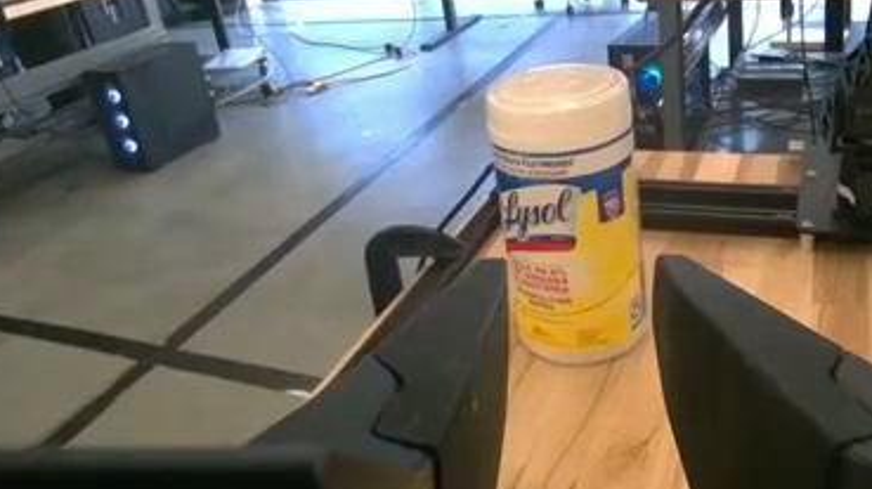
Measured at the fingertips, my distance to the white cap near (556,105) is 414 mm.
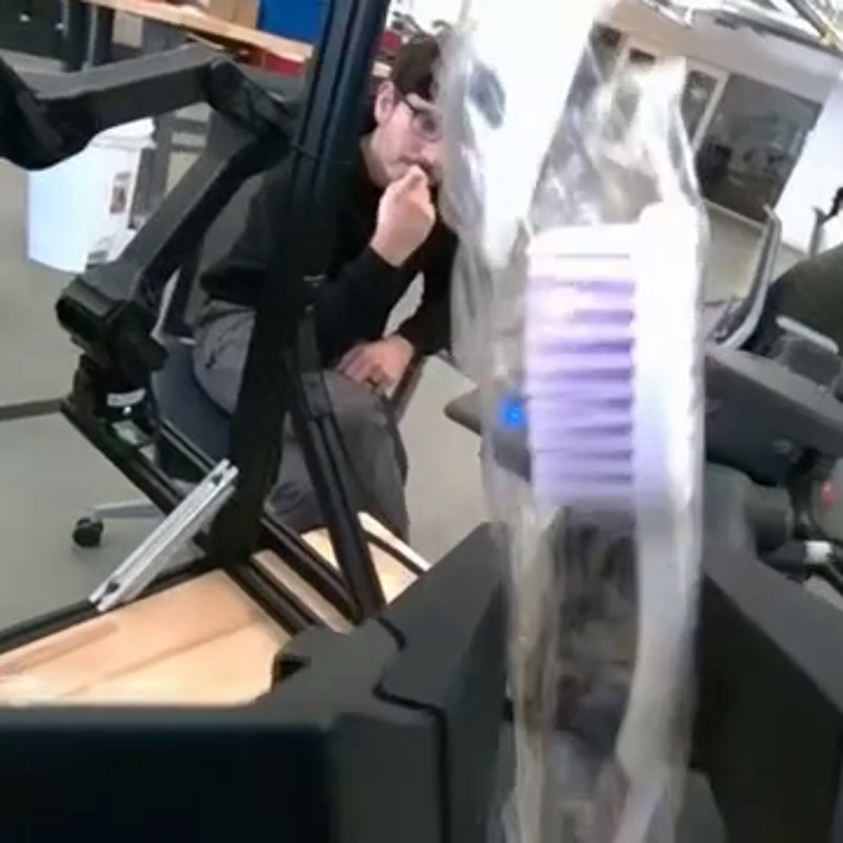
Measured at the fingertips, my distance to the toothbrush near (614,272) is 47 mm.
